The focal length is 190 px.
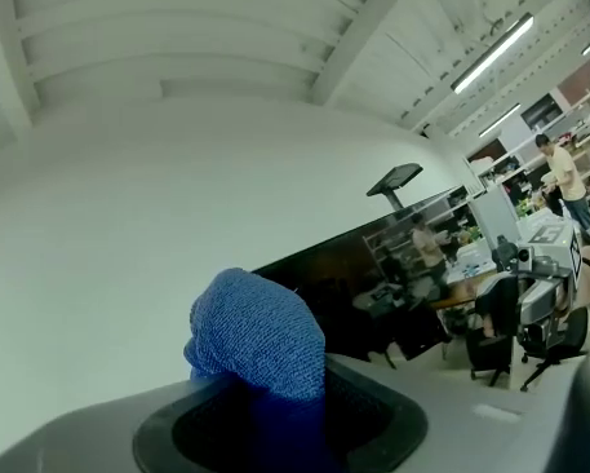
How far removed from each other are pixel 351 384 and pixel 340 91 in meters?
1.708

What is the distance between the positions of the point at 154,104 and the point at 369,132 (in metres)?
1.582

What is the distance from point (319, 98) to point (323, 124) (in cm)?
29.6

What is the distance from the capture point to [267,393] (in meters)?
0.071

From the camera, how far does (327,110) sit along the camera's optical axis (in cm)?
142.2

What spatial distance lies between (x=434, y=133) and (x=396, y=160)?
2.258m

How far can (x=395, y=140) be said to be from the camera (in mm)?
1837

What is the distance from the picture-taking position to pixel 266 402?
2.74 inches

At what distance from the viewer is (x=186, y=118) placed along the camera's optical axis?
78.2cm

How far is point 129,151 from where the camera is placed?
0.581 m

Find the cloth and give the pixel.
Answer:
(254,340)

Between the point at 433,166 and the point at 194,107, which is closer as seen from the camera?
the point at 194,107

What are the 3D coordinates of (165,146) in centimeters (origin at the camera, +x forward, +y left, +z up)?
(66.4, 50.4, 37.8)

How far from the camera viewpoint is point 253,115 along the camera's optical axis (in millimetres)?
995

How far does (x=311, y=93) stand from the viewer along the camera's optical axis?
1.392 meters

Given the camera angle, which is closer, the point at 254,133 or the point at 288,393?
the point at 288,393

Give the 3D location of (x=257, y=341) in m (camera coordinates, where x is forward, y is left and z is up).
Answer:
(0.082, 0.017, -0.050)

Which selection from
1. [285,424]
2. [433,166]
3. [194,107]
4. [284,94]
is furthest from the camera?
[433,166]
